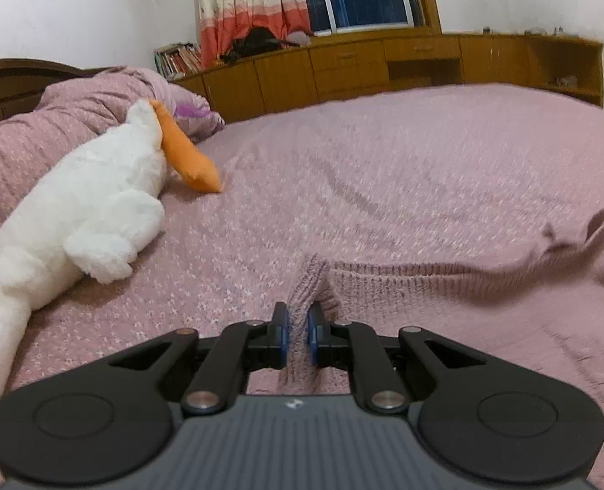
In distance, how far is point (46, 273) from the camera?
324 mm

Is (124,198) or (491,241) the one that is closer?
(491,241)

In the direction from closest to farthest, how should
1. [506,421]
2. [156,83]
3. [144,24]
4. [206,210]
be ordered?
[506,421], [206,210], [156,83], [144,24]

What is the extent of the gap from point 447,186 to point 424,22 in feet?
8.62

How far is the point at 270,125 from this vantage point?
1127mm

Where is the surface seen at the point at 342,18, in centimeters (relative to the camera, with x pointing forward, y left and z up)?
(217.5, -35.6, 192.1)

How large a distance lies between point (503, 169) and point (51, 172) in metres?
0.75

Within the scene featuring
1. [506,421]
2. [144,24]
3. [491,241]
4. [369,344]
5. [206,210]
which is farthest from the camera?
[144,24]

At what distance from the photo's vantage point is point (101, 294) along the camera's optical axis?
37.2 centimetres

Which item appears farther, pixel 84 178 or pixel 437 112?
pixel 437 112

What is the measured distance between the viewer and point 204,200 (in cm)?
56.8

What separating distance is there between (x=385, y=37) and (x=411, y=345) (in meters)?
2.36

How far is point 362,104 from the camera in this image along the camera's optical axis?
3.777 feet

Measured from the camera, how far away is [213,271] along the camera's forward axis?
0.37 meters

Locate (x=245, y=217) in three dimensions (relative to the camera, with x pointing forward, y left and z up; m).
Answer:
(0.478, 0.087, 0.042)

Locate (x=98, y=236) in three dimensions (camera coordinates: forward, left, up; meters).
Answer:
(0.362, 0.272, 0.009)

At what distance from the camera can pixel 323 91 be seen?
2021 mm

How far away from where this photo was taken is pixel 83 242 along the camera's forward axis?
344 mm

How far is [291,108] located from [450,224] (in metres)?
1.98

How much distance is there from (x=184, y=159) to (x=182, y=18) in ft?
7.62

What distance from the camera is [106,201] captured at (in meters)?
0.40

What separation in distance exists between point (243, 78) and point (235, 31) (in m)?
0.41
